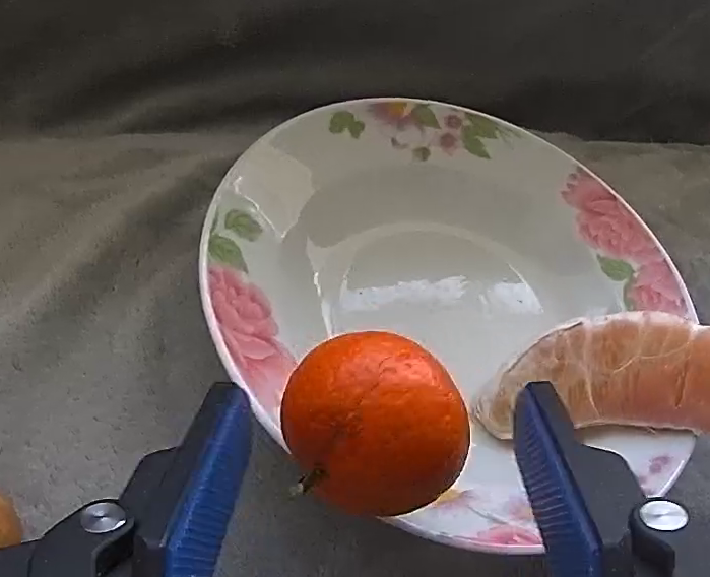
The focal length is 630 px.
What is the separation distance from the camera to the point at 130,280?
0.198m

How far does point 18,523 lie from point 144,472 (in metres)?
0.073

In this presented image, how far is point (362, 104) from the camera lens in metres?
0.238

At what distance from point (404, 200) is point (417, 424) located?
0.470ft

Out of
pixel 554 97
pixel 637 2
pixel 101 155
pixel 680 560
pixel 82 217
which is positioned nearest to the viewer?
pixel 680 560

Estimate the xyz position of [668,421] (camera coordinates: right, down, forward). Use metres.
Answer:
(0.101, 0.045, 0.182)

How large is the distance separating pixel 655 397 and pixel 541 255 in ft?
0.271

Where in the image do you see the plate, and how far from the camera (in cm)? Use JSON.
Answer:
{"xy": [252, 210], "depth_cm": 19.8}

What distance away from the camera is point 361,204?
0.762 feet

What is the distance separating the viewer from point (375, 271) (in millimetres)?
225

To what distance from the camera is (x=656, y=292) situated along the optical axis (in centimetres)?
22.6

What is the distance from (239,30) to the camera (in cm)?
25.1

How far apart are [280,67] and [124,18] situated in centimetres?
7.6

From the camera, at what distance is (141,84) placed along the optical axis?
0.256 meters

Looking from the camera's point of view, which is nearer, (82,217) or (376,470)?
(376,470)

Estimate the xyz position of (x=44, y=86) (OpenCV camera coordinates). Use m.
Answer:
(-0.139, -0.086, 0.242)

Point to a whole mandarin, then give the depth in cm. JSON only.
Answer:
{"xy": [376, 423], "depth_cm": 11.0}

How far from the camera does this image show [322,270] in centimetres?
21.3
